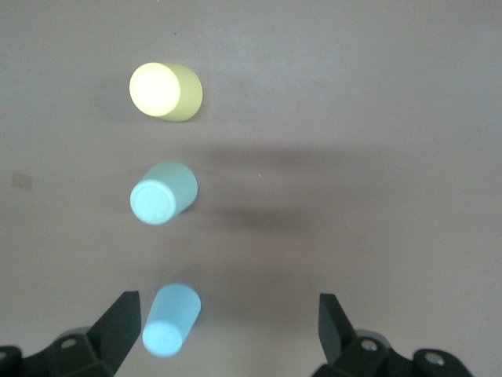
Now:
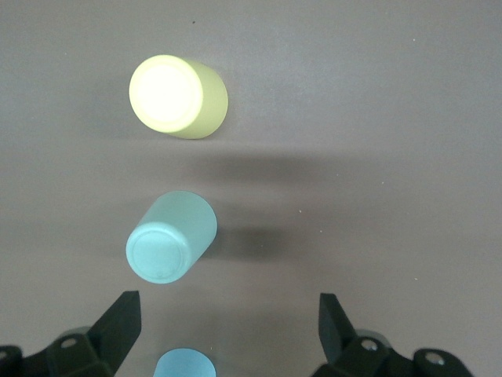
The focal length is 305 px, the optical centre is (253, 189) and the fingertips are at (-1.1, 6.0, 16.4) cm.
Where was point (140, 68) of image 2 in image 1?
[137, 71]
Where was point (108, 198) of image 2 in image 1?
[115, 166]
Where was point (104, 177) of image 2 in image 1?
[112, 151]
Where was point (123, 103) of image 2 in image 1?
[125, 95]
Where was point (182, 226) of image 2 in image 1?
[171, 184]
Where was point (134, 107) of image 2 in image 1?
[133, 99]
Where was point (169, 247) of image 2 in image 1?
[161, 198]
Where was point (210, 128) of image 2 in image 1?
[189, 113]
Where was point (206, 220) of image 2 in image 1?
[189, 182]
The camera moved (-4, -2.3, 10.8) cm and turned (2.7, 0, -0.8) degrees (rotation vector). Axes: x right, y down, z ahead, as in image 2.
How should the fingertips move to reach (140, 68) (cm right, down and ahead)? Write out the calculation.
In image 1: (137, 71)
Lens distortion: small
Without the rotation = (137, 71) rotated by (-2.7, 0, 0.8) degrees = (140, 86)
Shift in y = 86 - 68 = 18 px
Pixels from centre = 86 - 189 = -103 px
Depth = (focal length × move down - pixels from centre × move ahead) / shift = (305 × (-2.3) - (-103) × 10.8) / 18 = (-701.5 - (-1112.4)) / 18 = 410.9 / 18 = 22.8 cm
Right of the camera = (x - centre x) × depth / focal length = (140 - 253) × 22.8 / 305 = -8.4 cm
Down from the camera = (y - centre y) × depth / focal length = (68 - 189) × 22.8 / 305 = -9.0 cm
From the fingertips = (right, down, depth) - fingertips = (-8.4, -9.0, 22.8) - (-1.1, 6.0, 16.4) = (-7.3, -15.0, 6.4) cm
Between the fingers? no
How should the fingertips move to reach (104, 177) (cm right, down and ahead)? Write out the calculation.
In image 1: (112, 151)
Lens distortion: small, but there's too little parallax to triangulate reliably
Depth ≈ 32.6 cm
Right of the camera = (x - centre x) × depth / focal length = (104 - 253) × 32.6 / 305 = -15.9 cm
Down from the camera = (y - centre y) × depth / focal length = (177 - 189) × 32.6 / 305 = -1.3 cm
From the fingertips = (right, down, depth) - fingertips = (-15.9, -1.3, 32.6) - (-1.1, 6.0, 16.4) = (-14.8, -7.3, 16.2) cm
Between the fingers? no
